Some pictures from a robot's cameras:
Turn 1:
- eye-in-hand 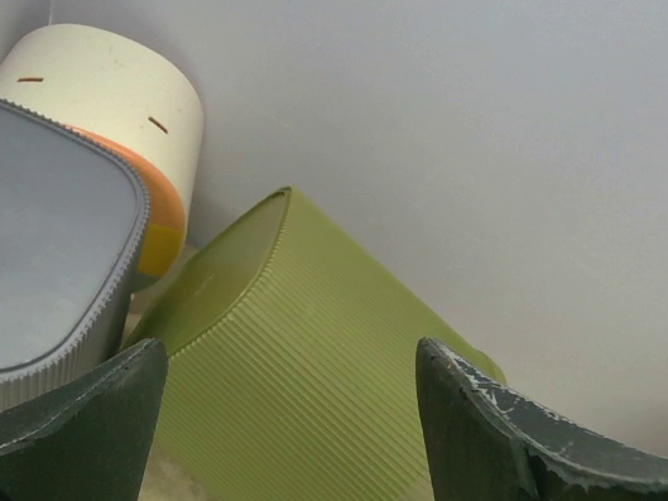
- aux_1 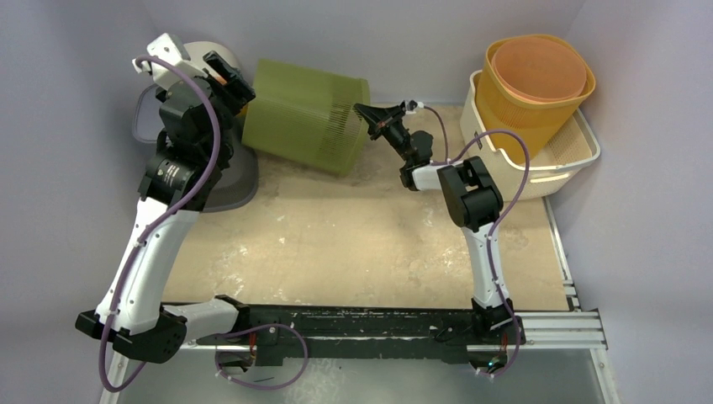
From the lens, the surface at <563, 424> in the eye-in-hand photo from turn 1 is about nine centimetres away.
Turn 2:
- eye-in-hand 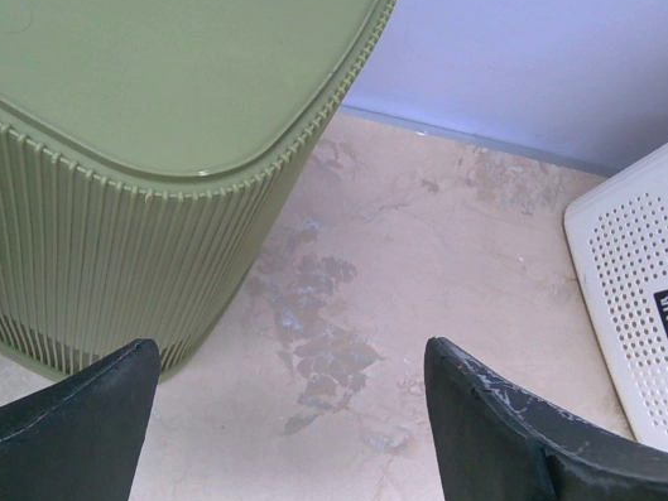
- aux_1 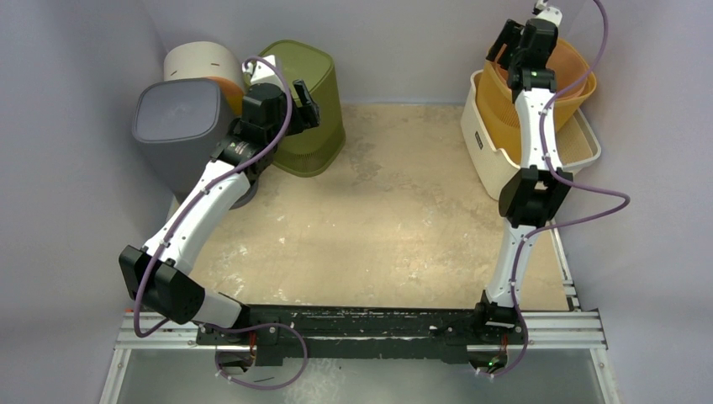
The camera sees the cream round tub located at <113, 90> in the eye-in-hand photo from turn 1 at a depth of fifty centimetres.
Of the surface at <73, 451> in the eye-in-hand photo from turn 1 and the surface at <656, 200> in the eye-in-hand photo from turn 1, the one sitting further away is the surface at <656, 200> in the eye-in-hand photo from turn 1.
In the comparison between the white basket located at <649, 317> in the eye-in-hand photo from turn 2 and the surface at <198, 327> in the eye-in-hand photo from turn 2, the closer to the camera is the surface at <198, 327> in the eye-in-hand photo from turn 2.
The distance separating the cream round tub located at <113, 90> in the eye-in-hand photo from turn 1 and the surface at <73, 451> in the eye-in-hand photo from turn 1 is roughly forty-eight centimetres.
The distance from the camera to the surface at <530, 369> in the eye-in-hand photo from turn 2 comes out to fifty-nine centimetres.
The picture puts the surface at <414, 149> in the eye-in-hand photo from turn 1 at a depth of sixty centimetres.
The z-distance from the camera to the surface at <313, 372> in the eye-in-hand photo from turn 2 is forty-eight centimetres.
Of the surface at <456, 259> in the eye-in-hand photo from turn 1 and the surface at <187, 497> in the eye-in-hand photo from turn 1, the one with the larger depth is the surface at <456, 259> in the eye-in-hand photo from turn 1.
